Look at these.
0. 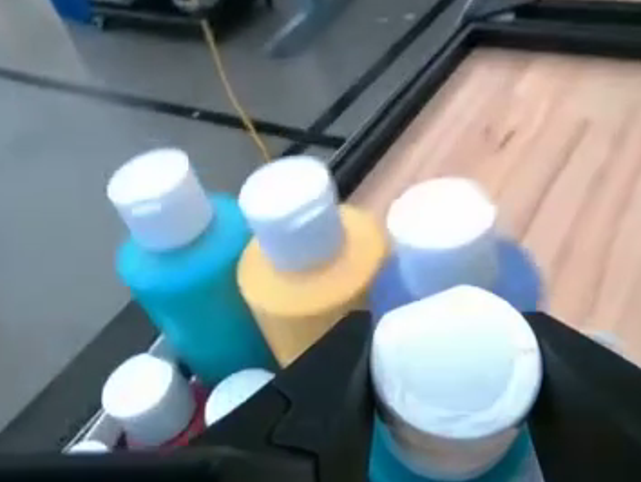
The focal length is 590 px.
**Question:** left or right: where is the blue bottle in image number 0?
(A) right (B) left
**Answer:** B

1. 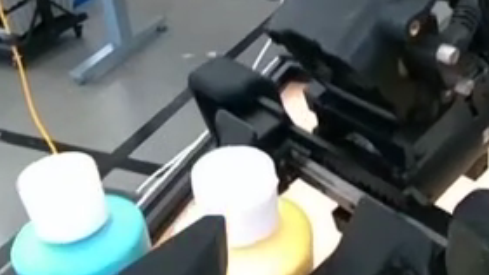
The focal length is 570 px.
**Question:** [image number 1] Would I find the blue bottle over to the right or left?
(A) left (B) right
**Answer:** A

